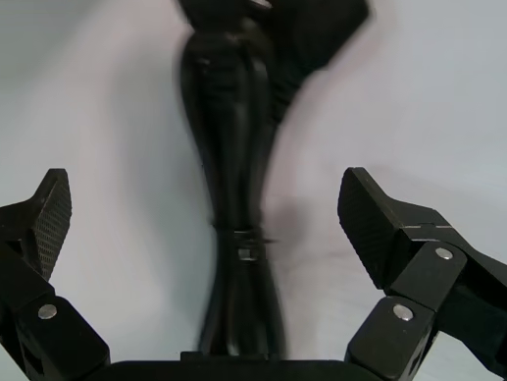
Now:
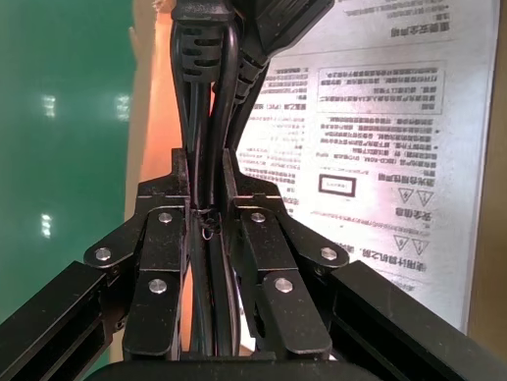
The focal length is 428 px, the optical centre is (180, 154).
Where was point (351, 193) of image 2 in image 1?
out of view
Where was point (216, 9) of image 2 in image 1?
moved
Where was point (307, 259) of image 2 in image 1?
on the gripper
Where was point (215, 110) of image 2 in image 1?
moved
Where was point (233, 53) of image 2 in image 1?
moved
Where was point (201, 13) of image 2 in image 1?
moved
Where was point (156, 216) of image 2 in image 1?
on the gripper
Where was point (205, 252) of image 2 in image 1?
moved
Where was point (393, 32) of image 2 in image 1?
out of view
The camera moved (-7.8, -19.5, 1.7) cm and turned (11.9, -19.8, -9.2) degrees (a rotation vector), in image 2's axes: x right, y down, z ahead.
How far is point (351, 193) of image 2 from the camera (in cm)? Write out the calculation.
In image 1: out of view, so can't triangulate
Depth by eye ≈ 23.4 cm
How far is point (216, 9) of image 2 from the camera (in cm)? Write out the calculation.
In image 1: it moved, so can't triangulate
Depth by eye ≈ 12.7 cm
